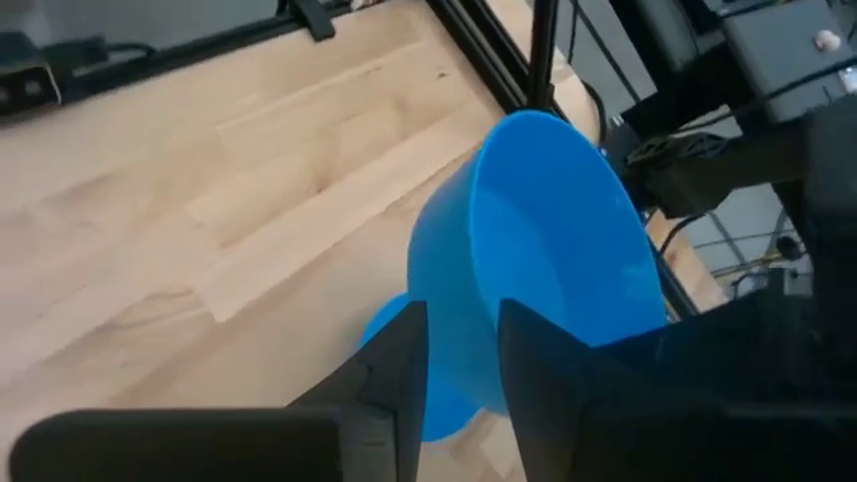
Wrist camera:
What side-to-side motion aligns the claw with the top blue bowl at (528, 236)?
Around 3.9 centimetres right.
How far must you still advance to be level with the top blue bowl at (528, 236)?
Estimated 10.1 centimetres.
